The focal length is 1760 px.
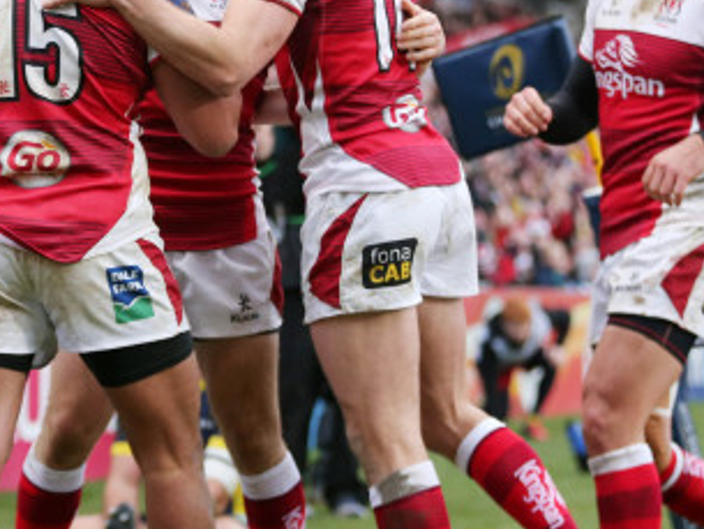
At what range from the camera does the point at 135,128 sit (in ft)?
14.3

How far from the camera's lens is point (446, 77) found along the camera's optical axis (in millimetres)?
6353

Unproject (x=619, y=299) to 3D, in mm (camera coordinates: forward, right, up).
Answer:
(5137, 772, -99)

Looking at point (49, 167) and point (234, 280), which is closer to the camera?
point (49, 167)

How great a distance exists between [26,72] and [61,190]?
29 centimetres

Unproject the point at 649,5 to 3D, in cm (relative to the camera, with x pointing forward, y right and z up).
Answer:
(520, 88, 76)

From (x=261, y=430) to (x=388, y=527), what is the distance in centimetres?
67

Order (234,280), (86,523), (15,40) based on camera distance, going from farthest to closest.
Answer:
(86,523), (234,280), (15,40)

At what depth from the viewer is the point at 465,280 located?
4.81 m

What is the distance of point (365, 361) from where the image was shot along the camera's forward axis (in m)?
4.54

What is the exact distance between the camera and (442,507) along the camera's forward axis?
15.0 feet

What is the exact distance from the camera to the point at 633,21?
5.23 m

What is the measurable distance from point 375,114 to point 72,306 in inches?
39.3

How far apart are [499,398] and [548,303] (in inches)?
229

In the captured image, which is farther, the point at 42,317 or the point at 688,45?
the point at 688,45

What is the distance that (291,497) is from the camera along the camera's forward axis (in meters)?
5.18

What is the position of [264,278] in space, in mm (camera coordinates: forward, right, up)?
(4990, -249, -39)

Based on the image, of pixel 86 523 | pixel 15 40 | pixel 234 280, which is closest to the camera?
pixel 15 40

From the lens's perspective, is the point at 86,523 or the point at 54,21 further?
the point at 86,523

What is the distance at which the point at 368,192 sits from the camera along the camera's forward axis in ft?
15.0

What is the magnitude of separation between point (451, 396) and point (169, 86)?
1.23 meters

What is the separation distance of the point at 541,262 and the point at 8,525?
13445mm

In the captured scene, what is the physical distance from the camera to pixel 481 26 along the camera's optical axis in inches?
1561
